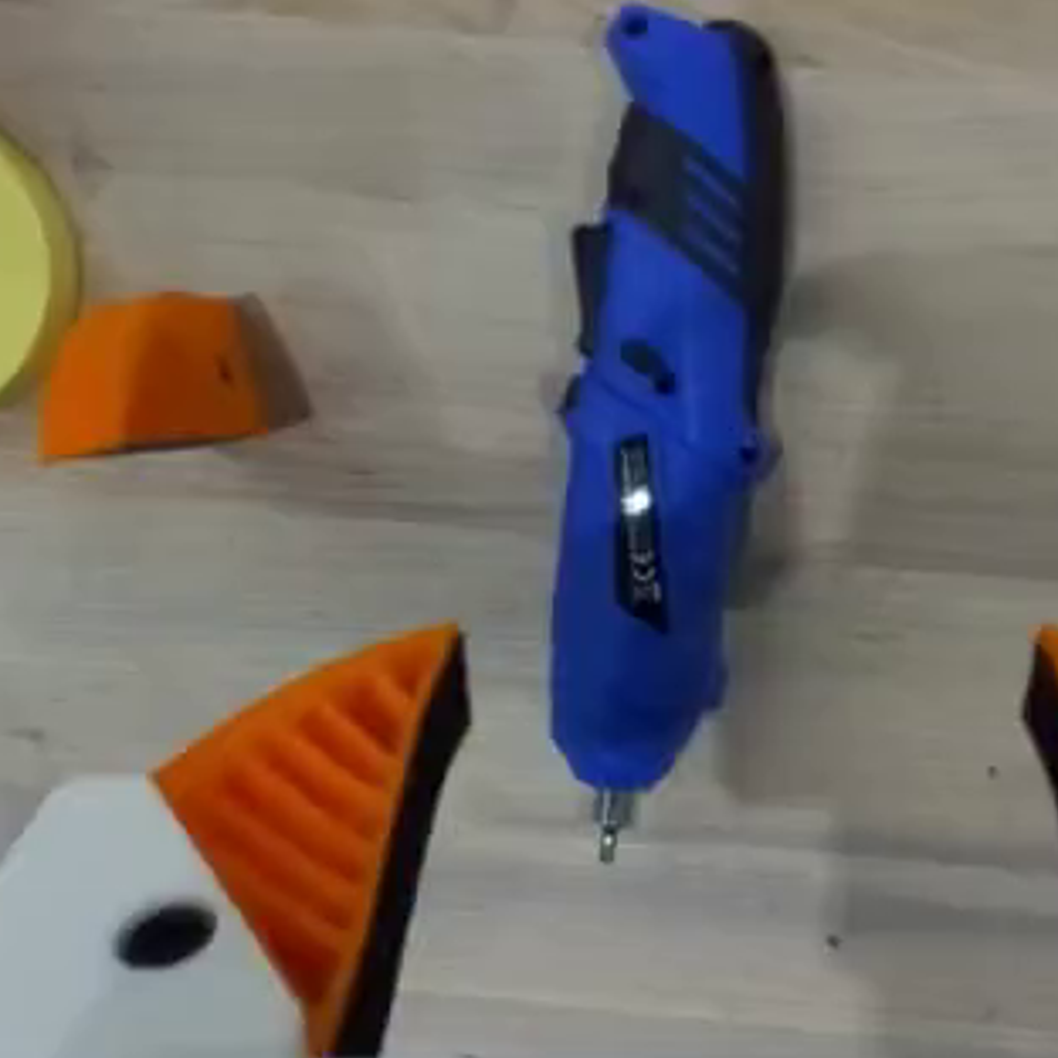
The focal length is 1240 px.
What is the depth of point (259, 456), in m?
0.361
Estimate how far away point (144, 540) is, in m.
0.365
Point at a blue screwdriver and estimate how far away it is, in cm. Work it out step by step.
Location: (683, 242)
Opposite edges: (566, 430), (772, 442)
Size in the image = sqrt((772 - 566)**2 + (442 - 430)**2) = 206 px
Actual size ~ 5.5 cm
Distance from the camera = focal length * actual size / size in the image = 1240 * 5.5 / 206 = 33.1 cm
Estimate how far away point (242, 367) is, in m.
0.348
